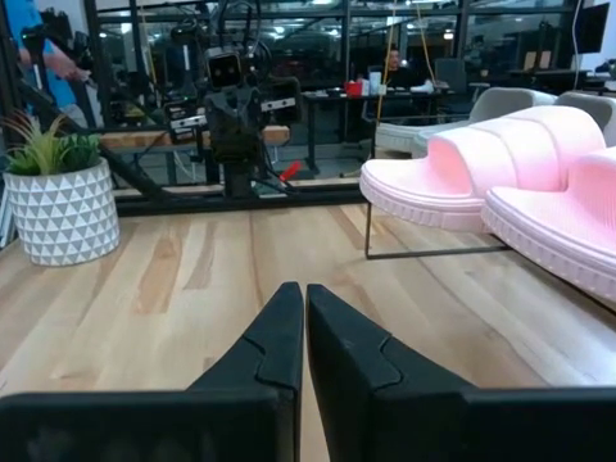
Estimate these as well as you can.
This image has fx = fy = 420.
**Question:** Which is at a greater distance from the camera, the surface at column 478, row 170 or the surface at column 496, row 263?
**Answer:** surface at column 496, row 263

**Question:** Judge whether the surface at column 465, row 425 lies more than 2 in away from the camera. Write 1 for yes and 0 for no.
**Answer:** 0

**Question:** The surface at column 94, row 368 to the surface at column 496, row 263, how far in inches? Digits only.
**Answer:** 18.6

**Question:** What distance separates the surface at column 342, row 57 from the camera in inches? Digits only.
**Answer:** 169.1

**Question:** What's the distance to the surface at column 565, row 158 from the camera position in inches? Digits only.
**Answer:** 9.1

**Question:** Say the depth of the surface at column 321, row 148. (in inches) Digits only.
**Answer:** 178.8

**Question:** How far back from the lens is the surface at column 94, row 368 in inches? Digits only.
**Answer:** 13.6

